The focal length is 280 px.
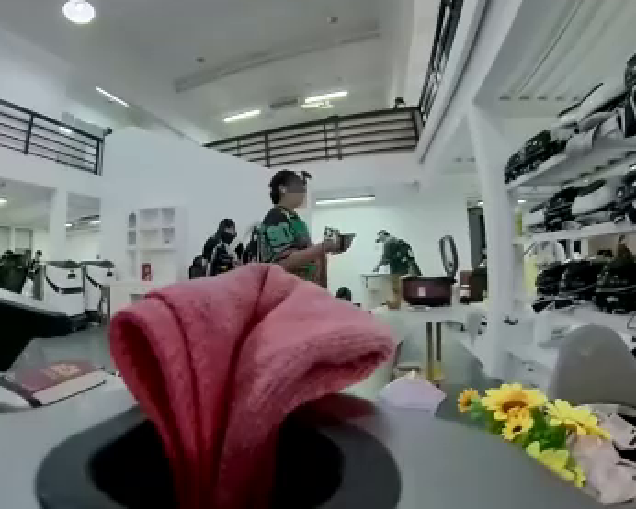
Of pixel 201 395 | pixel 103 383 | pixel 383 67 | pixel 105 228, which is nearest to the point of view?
pixel 201 395

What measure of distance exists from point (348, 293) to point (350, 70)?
4471 millimetres

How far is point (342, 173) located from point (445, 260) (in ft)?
10.60

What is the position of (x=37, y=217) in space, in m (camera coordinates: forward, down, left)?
(3.106, -0.590, 4.636)

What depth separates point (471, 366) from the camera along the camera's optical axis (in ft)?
9.01

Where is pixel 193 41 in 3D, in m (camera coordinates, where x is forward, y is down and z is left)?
(4.038, -4.062, 2.061)

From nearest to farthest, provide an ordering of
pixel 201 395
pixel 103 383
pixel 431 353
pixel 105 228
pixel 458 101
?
1. pixel 201 395
2. pixel 103 383
3. pixel 431 353
4. pixel 458 101
5. pixel 105 228

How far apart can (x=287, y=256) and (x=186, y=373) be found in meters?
1.60

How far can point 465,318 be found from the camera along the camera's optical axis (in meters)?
1.75

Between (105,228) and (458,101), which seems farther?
(105,228)

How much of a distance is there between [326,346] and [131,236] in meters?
4.54

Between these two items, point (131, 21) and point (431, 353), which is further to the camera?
point (131, 21)

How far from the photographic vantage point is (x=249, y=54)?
15.795ft

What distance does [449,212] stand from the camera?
16.924 feet

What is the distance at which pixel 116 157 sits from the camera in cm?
379.4

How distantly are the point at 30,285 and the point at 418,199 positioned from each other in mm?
6385

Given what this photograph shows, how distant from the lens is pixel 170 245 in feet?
11.64

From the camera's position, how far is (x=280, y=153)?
5.07 metres

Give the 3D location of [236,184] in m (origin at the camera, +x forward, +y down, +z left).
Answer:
(3.609, -0.963, 1.083)

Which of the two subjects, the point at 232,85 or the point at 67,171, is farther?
the point at 232,85

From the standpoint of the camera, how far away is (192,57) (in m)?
4.46

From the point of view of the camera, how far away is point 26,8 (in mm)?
1597

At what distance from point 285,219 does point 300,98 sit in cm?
529.6
